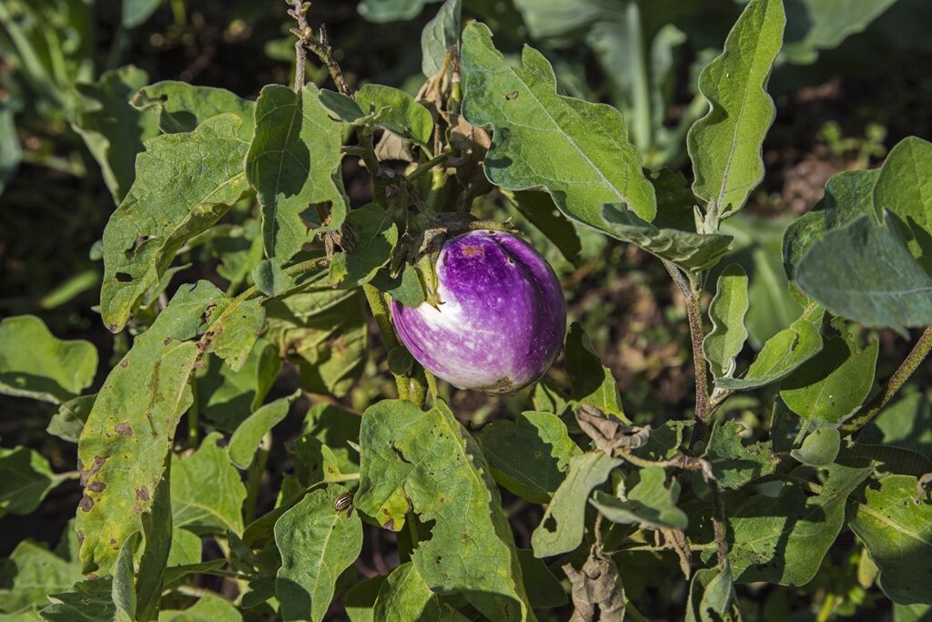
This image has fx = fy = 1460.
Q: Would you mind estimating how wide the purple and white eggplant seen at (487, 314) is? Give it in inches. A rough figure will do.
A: Somewhere near 3 in.
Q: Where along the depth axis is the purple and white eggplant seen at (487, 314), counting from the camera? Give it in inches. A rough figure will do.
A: 29 in.
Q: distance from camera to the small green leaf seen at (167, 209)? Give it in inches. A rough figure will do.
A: That's 29 in.
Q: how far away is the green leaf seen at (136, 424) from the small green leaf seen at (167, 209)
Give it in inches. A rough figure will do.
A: It comes to 5 in.
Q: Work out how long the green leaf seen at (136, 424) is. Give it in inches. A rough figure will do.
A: Roughly 6 in.
